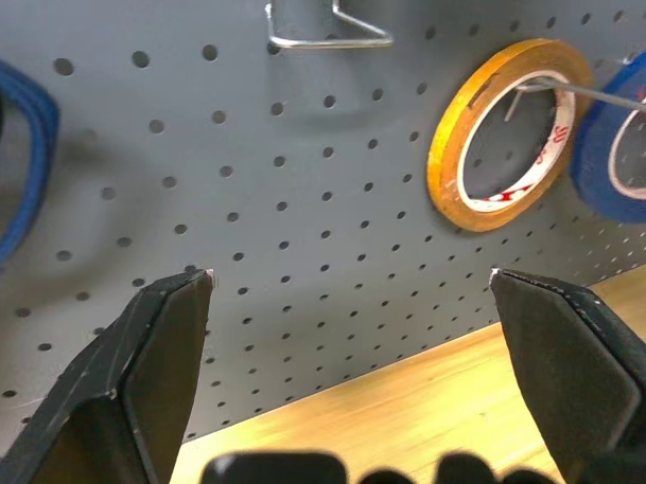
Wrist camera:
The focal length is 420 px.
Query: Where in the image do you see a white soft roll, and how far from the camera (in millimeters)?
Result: I can't tell, because I don't see any white soft roll.
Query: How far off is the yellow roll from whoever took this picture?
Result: 235 mm.
